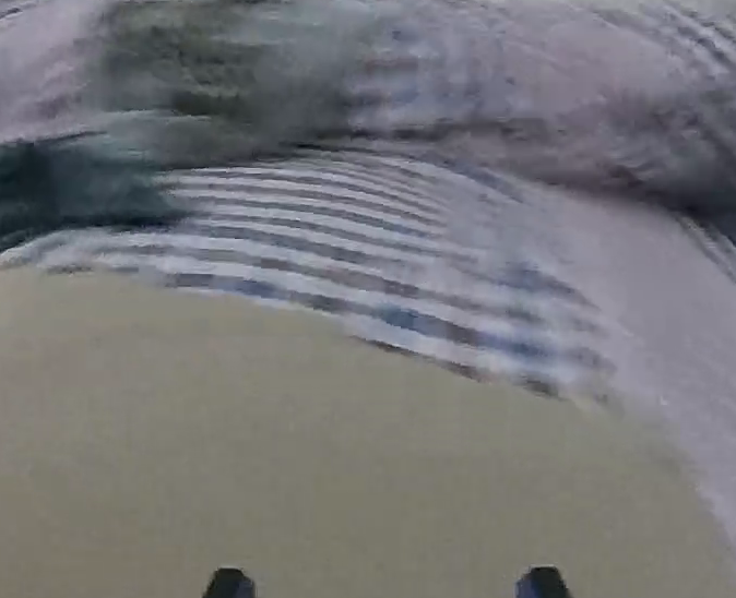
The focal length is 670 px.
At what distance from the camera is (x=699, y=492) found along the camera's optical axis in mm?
320

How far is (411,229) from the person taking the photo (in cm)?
66.5

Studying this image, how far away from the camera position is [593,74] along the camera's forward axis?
0.889 m

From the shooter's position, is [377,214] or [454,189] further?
[454,189]

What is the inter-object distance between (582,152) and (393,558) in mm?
800

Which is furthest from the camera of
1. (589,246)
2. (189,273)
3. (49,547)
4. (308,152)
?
(308,152)

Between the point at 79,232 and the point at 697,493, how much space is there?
522mm

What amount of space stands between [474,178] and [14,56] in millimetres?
720

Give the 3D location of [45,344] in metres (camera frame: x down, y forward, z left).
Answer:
(0.020, 0.356, 0.186)

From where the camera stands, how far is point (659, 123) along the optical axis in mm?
889

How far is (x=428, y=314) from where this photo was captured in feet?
1.629

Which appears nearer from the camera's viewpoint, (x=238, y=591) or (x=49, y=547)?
(x=238, y=591)

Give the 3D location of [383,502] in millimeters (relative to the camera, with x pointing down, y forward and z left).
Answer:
(84, 270, -6)

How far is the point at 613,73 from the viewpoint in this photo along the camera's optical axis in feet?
2.912

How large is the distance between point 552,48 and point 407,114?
236 millimetres

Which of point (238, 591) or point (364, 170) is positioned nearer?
point (238, 591)

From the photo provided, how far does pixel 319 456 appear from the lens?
0.295m

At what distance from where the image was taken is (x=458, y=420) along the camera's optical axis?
0.344 meters

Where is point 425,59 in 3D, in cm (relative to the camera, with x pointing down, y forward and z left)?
(-34.1, 90.7, -7.7)

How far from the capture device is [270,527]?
0.801ft

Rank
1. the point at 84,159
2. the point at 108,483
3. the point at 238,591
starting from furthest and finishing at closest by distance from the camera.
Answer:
the point at 84,159
the point at 108,483
the point at 238,591

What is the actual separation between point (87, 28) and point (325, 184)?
493 mm

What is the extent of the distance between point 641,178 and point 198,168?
615 millimetres
